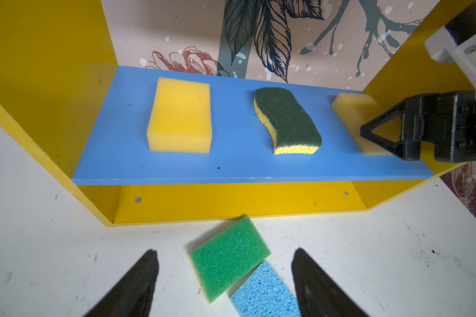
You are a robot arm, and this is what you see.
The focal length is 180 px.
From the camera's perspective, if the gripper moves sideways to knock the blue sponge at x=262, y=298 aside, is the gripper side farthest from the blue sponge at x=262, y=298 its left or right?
left

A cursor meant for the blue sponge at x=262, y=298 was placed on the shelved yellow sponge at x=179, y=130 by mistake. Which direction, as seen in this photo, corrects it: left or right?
right

